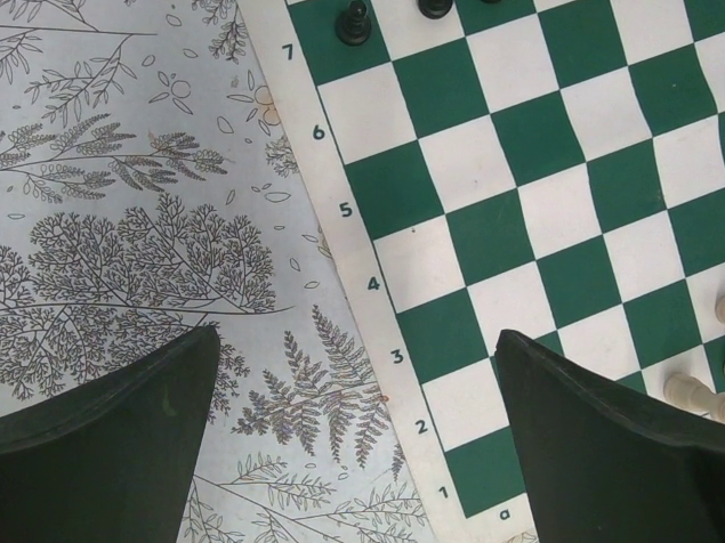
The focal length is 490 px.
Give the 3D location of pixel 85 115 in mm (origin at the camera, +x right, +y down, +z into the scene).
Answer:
(-121, -68, 214)

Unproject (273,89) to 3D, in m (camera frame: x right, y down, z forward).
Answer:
(-0.040, -0.082, 0.221)

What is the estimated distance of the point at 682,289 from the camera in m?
0.25

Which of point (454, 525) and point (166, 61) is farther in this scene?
point (454, 525)

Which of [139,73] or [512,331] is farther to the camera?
[139,73]

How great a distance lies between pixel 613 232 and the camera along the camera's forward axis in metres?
0.24

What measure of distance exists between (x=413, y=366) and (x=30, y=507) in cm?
18.8

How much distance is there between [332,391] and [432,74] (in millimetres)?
156

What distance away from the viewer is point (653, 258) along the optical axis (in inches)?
9.70

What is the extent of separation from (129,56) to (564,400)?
219 millimetres

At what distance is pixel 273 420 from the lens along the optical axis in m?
0.23

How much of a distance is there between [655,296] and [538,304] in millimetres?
64

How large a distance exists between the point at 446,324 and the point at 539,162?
9.0 cm

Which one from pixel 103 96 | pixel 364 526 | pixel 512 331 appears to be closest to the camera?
pixel 512 331

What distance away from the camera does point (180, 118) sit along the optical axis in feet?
0.72

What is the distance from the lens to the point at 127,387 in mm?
94

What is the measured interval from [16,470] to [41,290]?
0.614 ft

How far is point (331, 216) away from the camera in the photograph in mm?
228

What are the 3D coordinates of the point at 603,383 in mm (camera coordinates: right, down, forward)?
(49, 23, 99)

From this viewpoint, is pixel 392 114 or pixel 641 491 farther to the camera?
pixel 392 114

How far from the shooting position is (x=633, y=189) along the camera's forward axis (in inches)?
9.54

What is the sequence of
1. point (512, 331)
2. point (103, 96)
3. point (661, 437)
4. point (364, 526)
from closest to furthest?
point (661, 437)
point (512, 331)
point (103, 96)
point (364, 526)

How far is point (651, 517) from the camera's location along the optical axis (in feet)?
0.23
